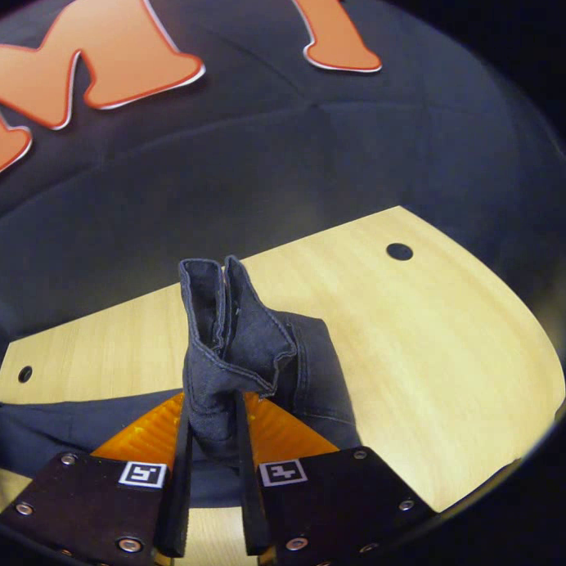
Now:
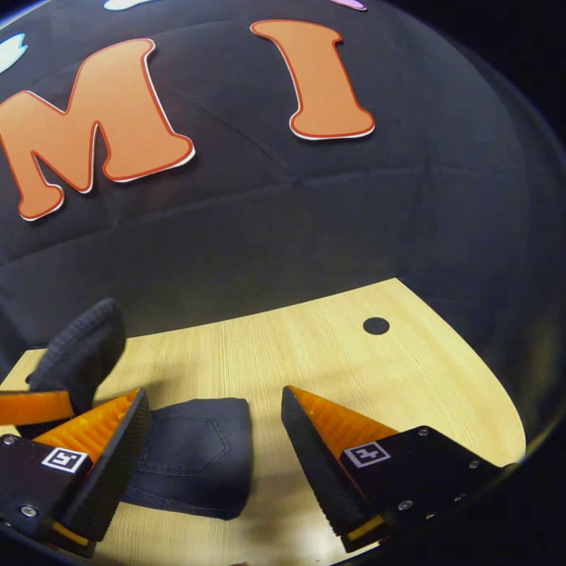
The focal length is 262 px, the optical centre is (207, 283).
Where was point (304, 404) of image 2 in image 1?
on the gripper
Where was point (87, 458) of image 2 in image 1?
on the gripper
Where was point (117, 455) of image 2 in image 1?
on the gripper
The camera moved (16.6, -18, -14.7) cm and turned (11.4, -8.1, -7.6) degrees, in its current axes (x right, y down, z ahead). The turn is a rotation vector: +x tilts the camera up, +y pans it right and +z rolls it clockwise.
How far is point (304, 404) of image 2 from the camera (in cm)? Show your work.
In image 1: it moves with the camera, so can't triangulate
Depth by eye ≈ 11.5 cm
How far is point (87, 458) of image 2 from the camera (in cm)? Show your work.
In image 1: it moves with the camera, so can't triangulate
Depth by eye ≈ 6.6 cm
